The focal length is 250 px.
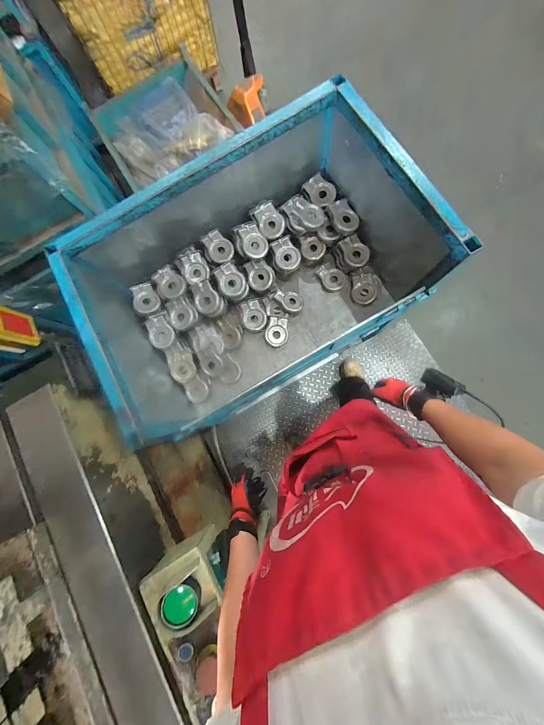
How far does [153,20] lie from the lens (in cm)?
138.9

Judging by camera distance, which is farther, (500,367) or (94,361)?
(500,367)

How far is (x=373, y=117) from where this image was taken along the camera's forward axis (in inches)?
25.53

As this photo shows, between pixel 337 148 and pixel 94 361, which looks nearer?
pixel 94 361

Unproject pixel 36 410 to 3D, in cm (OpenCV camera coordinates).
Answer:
(-55.6, 11.4, 58.5)

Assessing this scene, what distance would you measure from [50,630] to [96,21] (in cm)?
249.5

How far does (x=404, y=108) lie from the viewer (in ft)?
5.956

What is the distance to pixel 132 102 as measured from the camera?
4.997ft

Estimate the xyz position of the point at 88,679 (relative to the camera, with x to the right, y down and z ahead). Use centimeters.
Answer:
(-32.9, 57.1, 44.5)

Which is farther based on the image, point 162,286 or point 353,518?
point 162,286

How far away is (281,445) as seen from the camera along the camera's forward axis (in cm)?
123.3

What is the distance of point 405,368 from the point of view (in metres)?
1.249

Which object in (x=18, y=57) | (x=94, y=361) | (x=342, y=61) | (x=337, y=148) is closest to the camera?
(x=94, y=361)

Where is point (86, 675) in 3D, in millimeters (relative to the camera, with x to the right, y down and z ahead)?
(-333, 563, 445)

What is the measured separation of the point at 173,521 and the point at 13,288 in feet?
4.105

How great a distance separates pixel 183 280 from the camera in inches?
36.21

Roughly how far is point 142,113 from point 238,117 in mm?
581

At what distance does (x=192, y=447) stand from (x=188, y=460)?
0.080m

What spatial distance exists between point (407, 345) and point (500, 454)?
1057mm

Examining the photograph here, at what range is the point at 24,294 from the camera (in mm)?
1161

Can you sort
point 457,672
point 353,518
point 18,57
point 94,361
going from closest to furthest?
point 457,672, point 353,518, point 94,361, point 18,57

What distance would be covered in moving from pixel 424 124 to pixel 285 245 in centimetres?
187.6

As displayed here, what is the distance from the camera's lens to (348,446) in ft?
1.337
